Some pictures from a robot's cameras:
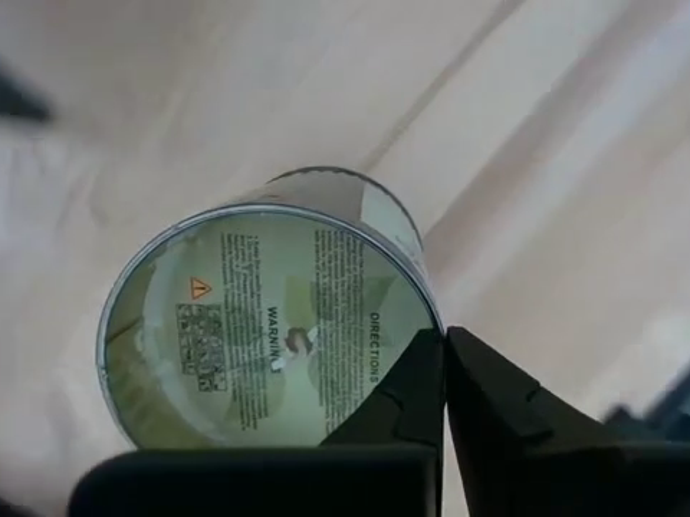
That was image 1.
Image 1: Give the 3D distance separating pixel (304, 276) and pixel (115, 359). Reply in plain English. It comes to 49 millimeters.
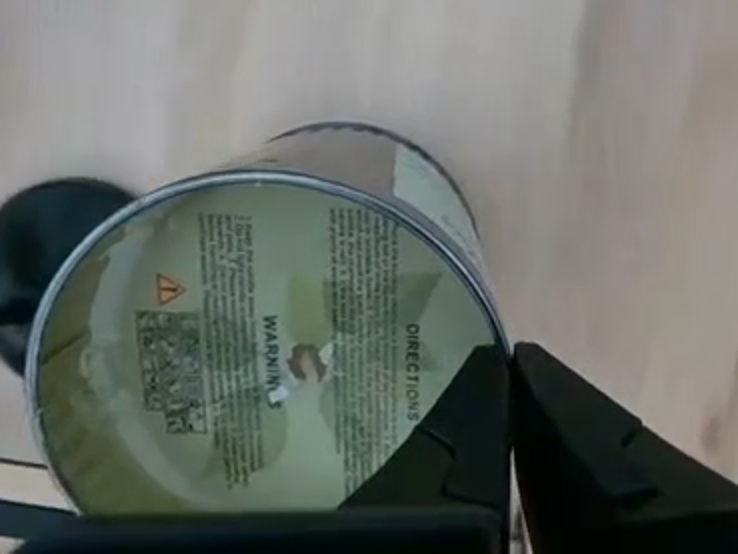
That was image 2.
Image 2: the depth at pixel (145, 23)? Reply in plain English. About 201 millimeters.
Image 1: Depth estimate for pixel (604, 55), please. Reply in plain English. Approximately 229 millimeters.
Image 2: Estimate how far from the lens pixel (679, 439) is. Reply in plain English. It's 337 millimeters away.
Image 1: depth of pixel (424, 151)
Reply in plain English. Looks like 235 millimeters.
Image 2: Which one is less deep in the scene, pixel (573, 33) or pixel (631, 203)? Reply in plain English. Looks like pixel (573, 33).
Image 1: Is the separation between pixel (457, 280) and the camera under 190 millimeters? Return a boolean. false
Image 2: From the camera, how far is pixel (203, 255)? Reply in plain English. About 125 millimeters from the camera.
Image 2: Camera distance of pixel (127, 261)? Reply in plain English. 122 millimeters, roughly.
